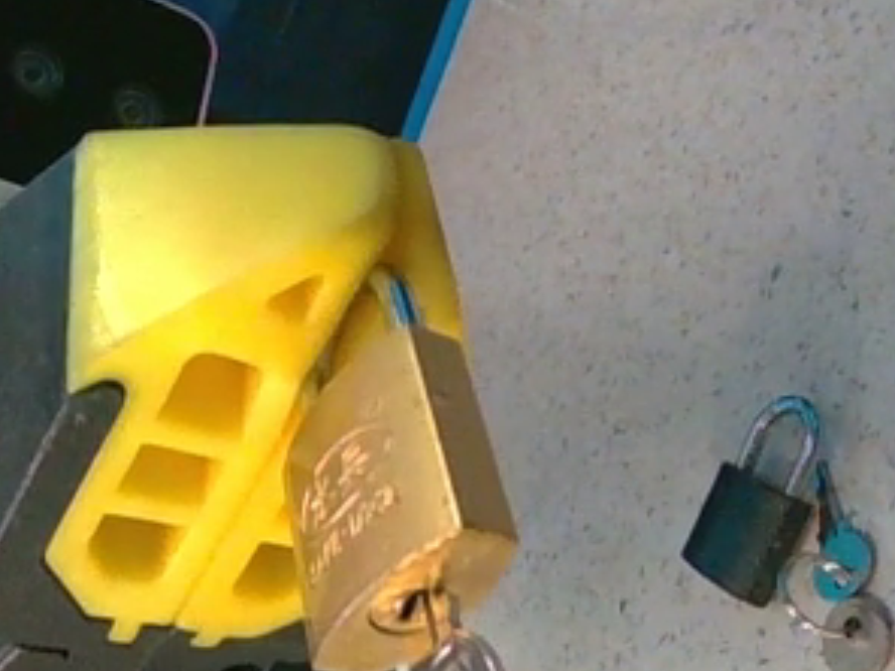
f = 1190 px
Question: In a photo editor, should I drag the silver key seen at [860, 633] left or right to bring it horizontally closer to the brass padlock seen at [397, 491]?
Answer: Left

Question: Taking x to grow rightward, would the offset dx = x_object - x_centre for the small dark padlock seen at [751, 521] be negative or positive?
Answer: Positive

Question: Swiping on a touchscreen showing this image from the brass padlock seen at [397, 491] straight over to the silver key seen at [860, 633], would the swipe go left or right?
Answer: Right

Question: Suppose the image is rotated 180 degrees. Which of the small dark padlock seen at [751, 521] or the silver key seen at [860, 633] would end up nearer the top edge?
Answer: The silver key

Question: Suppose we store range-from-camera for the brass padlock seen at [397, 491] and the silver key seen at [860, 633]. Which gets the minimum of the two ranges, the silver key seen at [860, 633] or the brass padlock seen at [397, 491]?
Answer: The brass padlock

